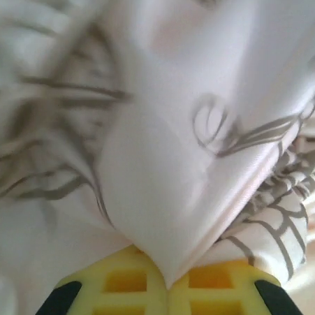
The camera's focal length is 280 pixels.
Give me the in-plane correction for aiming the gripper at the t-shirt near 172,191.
0.1 inches right / 1.1 inches up
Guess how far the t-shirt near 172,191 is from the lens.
2.9 inches
